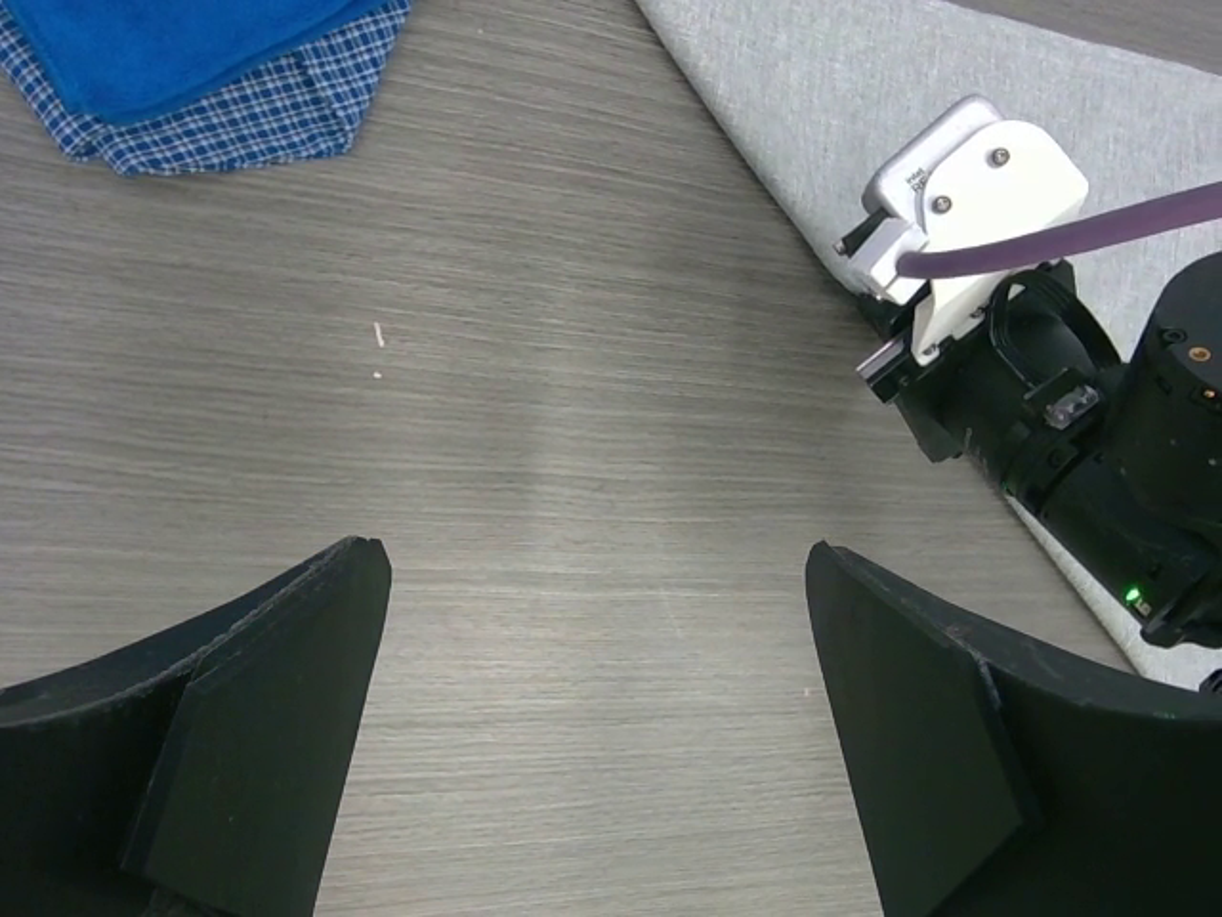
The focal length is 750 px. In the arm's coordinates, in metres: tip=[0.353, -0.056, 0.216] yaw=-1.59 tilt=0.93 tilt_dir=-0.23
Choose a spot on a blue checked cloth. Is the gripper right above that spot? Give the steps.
Blue checked cloth: at (268, 104)
Where the gripper would land: (482, 512)
Gap right in the image: about -0.090 m
Gap up in the image: about 0.168 m
Image right, in the arm's axes = (cos(yaw), sin(yaw)) = (cos(-1.59), sin(-1.59)) = (-0.019, -1.000)
Image up, in the arm's axes = (-sin(yaw), cos(yaw)) = (1.000, -0.019)
Move = gap right * image right + gap up * image up = -0.090 * (-0.019, -1.000) + 0.168 * (1.000, -0.019) = (0.170, 0.087) m
Goal = tip + move = (0.353, -0.056) + (0.170, 0.087) = (0.523, 0.031) m
Distance to move = sqrt(0.170^2 + 0.087^2) = 0.191 m
Lined up (within 0.02 m)? 0.191 >= 0.02, so no
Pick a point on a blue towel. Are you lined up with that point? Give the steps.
Blue towel: at (170, 39)
Where the gripper would land: (482, 512)
Gap right in the image: about -0.121 m
Gap up in the image: about 0.179 m
Image right, in the arm's axes = (cos(yaw), sin(yaw)) = (cos(-1.59), sin(-1.59)) = (-0.019, -1.000)
Image up, in the arm's axes = (-sin(yaw), cos(yaw)) = (1.000, -0.019)
Move = gap right * image right + gap up * image up = -0.121 * (-0.019, -1.000) + 0.179 * (1.000, -0.019) = (0.181, 0.118) m
Goal = tip + move = (0.353, -0.056) + (0.181, 0.118) = (0.534, 0.062) m
Distance to move = sqrt(0.181^2 + 0.118^2) = 0.216 m
Lined up (within 0.02 m)? 0.216 >= 0.02, so no
